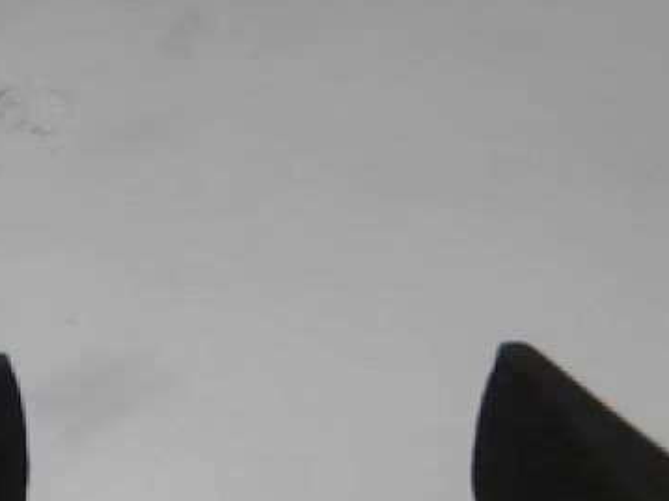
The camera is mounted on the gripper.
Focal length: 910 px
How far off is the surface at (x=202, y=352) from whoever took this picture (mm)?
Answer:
It's roughly 378 millimetres from the lens.
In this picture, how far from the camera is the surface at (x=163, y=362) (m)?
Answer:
The depth is 0.377 metres.
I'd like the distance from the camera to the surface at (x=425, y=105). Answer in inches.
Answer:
It's 17.8 inches away.
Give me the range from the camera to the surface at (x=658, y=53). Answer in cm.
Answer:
45.9 centimetres.
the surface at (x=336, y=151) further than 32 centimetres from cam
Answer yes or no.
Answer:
Yes
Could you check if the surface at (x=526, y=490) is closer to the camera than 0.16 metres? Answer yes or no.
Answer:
Yes
